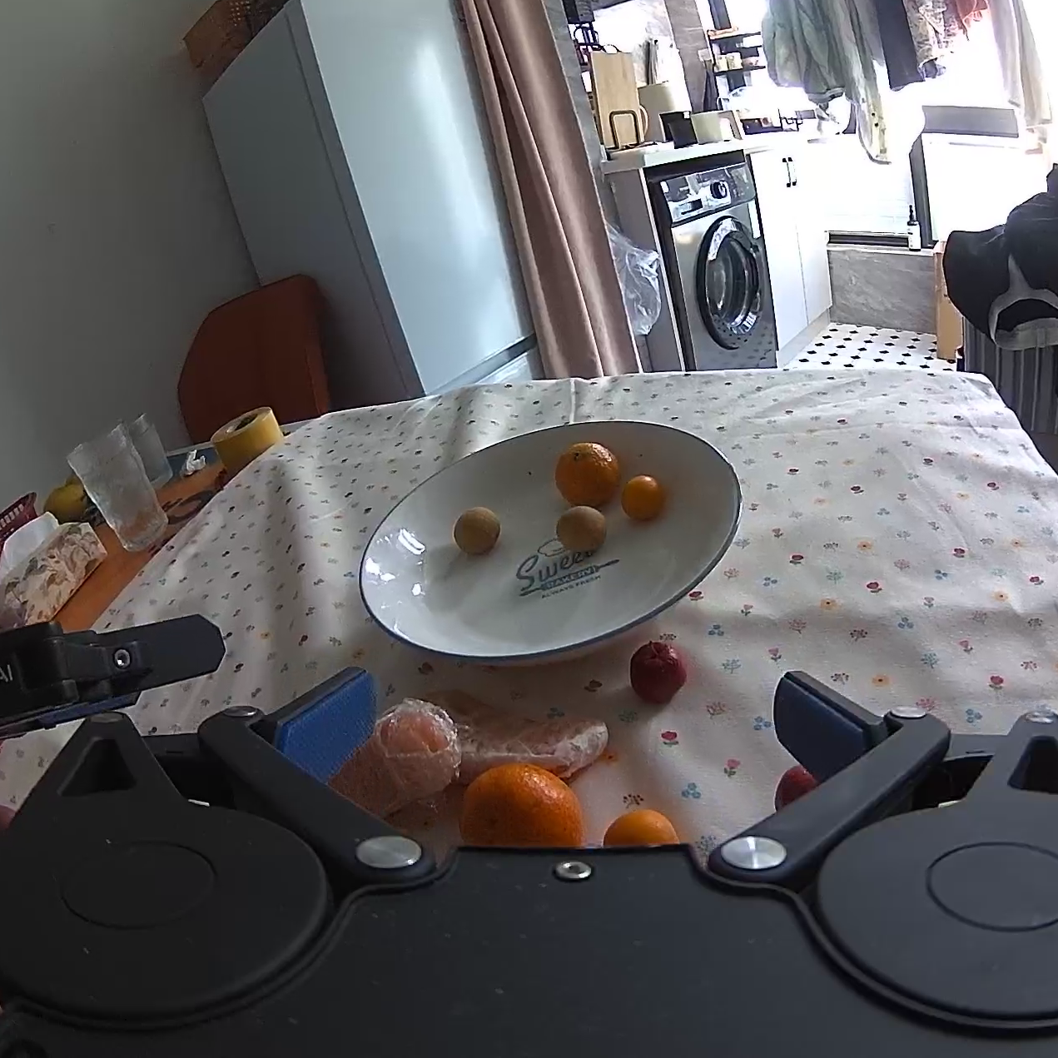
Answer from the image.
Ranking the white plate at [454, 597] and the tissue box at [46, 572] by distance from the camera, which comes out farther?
the tissue box
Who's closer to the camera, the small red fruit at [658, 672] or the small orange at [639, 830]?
the small orange
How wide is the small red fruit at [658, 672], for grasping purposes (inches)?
~1.0 inches
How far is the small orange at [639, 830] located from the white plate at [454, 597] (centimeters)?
~18.4 centimeters
